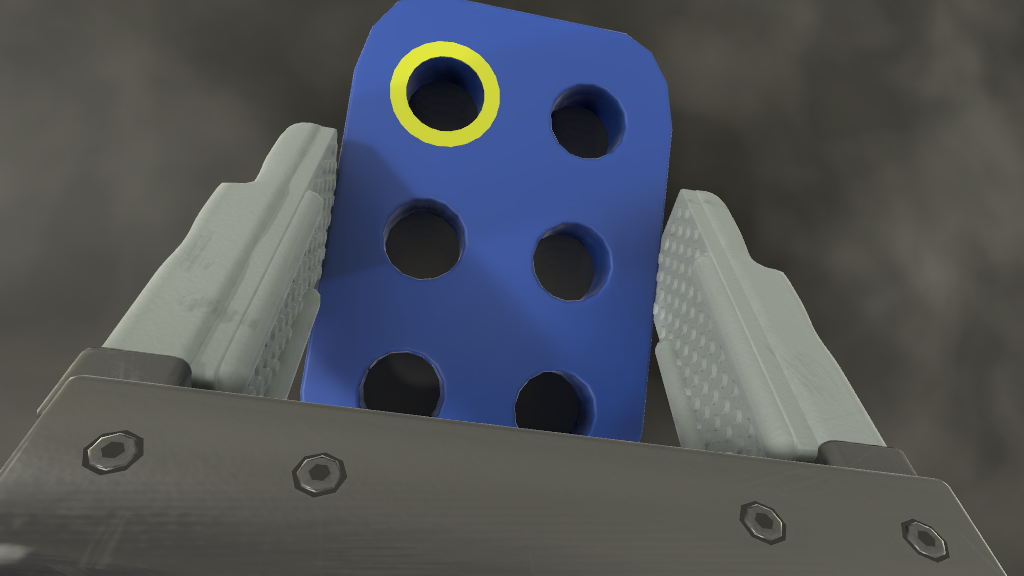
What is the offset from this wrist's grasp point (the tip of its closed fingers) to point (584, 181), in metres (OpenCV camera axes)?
(0.019, -0.007, 0.001)

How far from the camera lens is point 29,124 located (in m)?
0.174

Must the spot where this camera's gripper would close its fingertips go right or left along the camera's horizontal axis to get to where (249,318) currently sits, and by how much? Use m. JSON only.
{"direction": "left", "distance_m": 0.034}

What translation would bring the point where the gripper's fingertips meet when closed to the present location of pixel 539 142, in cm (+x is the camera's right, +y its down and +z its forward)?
(0.8, -1.6, 0.0)

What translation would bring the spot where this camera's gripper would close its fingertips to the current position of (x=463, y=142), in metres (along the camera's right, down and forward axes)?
(-0.009, -0.016, -0.003)

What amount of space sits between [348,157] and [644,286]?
0.073 metres

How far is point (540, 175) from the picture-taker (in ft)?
0.499

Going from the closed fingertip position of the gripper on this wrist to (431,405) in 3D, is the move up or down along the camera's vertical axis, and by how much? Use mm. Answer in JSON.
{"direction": "down", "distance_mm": 45}

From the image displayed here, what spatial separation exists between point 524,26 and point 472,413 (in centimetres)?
9.1

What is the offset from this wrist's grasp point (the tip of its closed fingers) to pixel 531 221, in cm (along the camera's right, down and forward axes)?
(0.6, 0.2, -0.2)

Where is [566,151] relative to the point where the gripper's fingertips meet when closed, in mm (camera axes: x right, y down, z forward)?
(15, -14, 1)

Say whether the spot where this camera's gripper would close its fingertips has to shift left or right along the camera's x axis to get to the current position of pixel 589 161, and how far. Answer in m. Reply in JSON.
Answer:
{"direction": "right", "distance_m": 0.020}

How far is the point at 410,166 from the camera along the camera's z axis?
0.148m

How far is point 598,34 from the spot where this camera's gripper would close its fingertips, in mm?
49

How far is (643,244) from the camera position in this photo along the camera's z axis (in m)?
0.154

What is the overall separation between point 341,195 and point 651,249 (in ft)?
0.235

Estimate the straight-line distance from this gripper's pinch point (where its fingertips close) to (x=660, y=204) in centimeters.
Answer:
3.7

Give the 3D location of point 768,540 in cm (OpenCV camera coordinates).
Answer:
(2.5, 2.4, 6.4)

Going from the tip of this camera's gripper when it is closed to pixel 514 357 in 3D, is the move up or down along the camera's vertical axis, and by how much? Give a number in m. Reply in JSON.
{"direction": "down", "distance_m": 0.033}

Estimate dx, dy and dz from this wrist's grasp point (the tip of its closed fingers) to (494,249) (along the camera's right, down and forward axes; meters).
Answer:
(-0.002, 0.009, -0.004)
